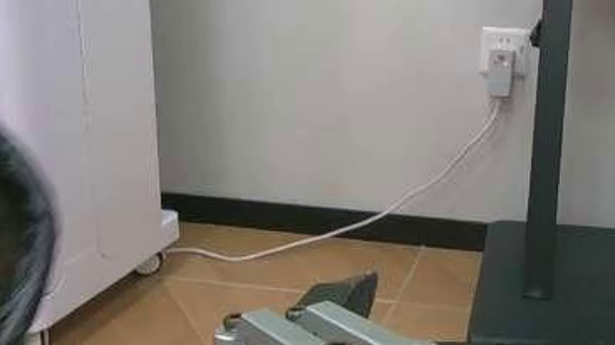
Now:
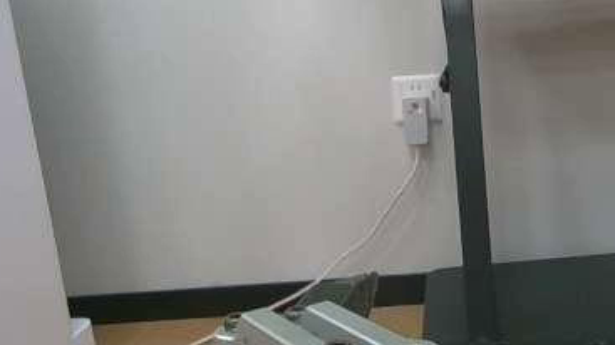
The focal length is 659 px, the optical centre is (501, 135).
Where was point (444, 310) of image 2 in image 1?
[503, 263]
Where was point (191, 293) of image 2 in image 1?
[268, 206]
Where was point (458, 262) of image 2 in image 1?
[522, 216]
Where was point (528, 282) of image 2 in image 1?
[587, 246]
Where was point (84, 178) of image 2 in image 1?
[186, 84]
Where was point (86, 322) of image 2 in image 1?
[173, 215]
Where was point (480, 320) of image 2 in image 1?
[536, 272]
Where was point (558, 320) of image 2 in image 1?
[612, 286]
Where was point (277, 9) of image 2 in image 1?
out of view
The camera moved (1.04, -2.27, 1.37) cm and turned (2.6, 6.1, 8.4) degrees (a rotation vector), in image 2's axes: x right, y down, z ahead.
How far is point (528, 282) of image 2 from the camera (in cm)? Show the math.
In image 1: (587, 246)
Lens distortion: small
Corrected for the turn = (587, 246) rotated by (-2.6, -6.1, -8.4) degrees = (534, 267)
Parallax in y = 267 − 282 = -15 px
Pixels from centre = 267 − 135 = 132 px
Depth = (focal length × move down − pixels from centre × move ahead) ÷ parallax = (659 × (-2.27) − 132 × 1.37) ÷ (-15) = (-1495.93 − 180.84) ÷ (-15) = -1676.77 ÷ (-15) = 111.8 cm
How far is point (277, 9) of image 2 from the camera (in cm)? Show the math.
In image 1: out of view, so can't triangulate
Depth ≈ 115.5 cm
